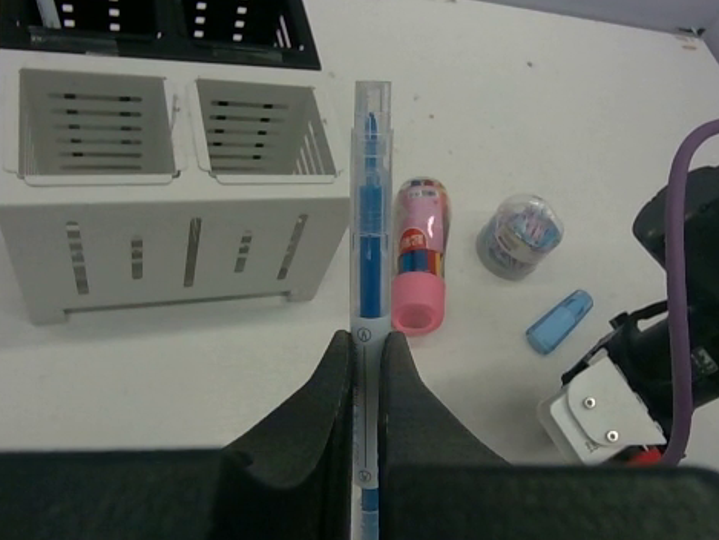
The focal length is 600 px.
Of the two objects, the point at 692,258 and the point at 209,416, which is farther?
the point at 209,416

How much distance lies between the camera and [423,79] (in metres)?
0.636

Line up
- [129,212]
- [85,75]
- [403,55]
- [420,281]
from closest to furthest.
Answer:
[129,212] → [85,75] → [420,281] → [403,55]

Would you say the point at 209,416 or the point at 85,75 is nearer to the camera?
the point at 85,75

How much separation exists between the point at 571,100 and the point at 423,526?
74.2cm

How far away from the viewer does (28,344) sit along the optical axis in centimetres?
38.8

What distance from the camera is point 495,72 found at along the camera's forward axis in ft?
2.233

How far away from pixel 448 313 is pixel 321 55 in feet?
0.980

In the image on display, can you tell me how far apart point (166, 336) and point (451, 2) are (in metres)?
0.544

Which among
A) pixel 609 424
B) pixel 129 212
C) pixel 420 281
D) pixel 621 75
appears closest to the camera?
pixel 609 424

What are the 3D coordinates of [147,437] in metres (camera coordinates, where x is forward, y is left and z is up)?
(0.379, 0.131, -0.104)

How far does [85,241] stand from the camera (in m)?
0.331

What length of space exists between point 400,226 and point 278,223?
14.9 cm

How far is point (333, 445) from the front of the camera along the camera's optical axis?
0.084 meters

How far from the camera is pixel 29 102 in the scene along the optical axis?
1.149 ft

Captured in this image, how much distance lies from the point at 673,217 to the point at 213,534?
0.951ft

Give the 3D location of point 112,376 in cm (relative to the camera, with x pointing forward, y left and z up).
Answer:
(39.2, 15.7, -6.8)

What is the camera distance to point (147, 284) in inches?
15.14

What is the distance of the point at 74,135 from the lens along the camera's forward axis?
1.259 ft

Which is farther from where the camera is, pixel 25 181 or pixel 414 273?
pixel 414 273

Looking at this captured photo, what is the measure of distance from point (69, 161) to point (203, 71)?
11.3cm

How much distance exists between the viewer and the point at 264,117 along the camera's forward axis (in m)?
0.408

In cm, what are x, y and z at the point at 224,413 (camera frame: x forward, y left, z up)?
(39.9, 8.8, -9.5)
